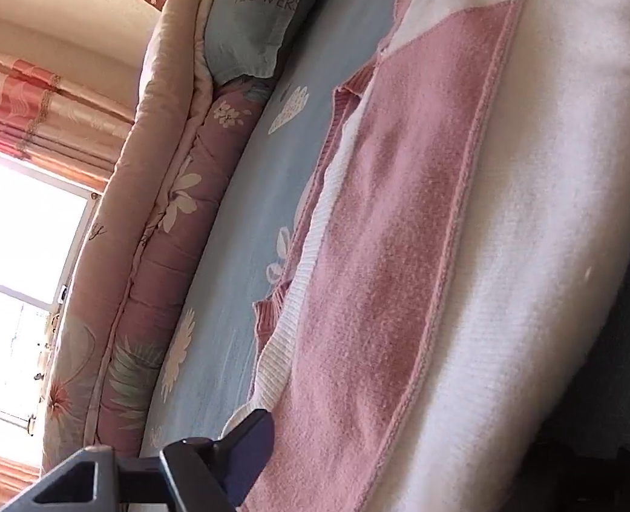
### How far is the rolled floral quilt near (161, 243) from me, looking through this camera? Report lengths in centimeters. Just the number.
80.4

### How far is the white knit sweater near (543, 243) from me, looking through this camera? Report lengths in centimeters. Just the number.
12.1

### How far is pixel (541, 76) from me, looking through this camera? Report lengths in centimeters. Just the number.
15.2

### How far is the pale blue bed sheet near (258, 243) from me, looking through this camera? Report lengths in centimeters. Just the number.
46.4

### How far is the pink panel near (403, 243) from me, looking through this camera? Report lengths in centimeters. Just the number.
18.5

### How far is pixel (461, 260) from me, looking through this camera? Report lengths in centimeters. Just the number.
15.5

